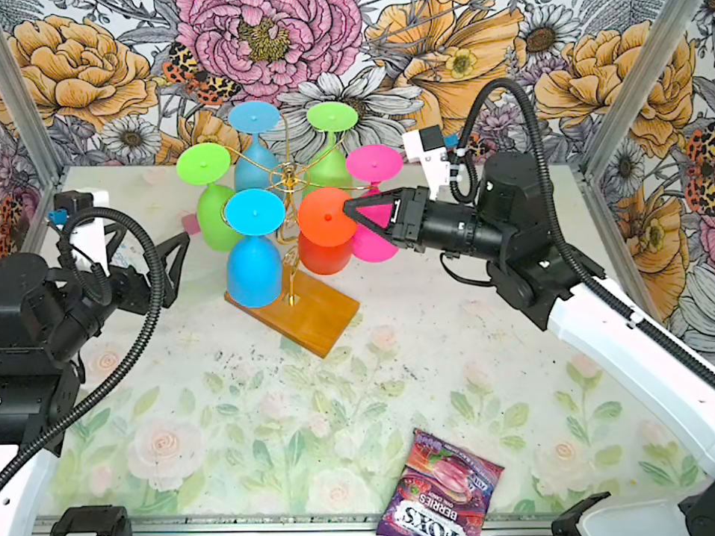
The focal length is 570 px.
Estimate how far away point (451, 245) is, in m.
0.64
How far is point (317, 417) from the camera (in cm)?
89.8
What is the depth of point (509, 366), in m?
0.95
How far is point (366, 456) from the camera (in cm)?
85.6
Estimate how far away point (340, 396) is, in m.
0.92
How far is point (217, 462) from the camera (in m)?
0.85
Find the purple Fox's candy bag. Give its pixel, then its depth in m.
(440, 504), 0.789 m
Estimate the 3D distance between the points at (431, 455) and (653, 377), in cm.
42.3
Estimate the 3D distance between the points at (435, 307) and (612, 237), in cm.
45.9
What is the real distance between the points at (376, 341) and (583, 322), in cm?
48.5
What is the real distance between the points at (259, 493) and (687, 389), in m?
0.58
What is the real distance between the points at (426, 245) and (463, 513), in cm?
39.7
